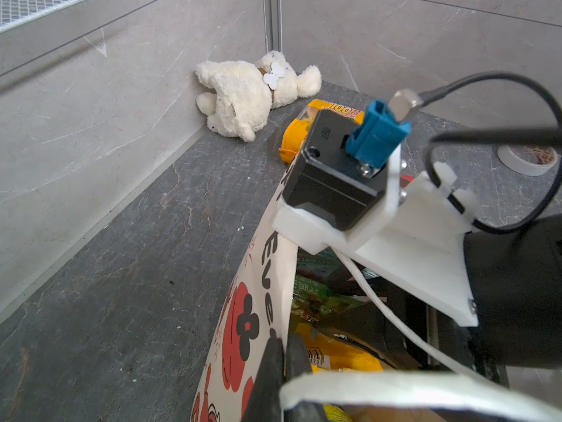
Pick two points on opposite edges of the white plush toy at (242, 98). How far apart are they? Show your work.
Real size ≈ 28.8 cm
Opposite edges: (197, 105), (320, 87)
Size in the image = √((320 − 197)² + (105 − 87)²) = 124 px
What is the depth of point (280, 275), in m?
0.108
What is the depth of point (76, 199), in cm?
41.4
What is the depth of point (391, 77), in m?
0.641
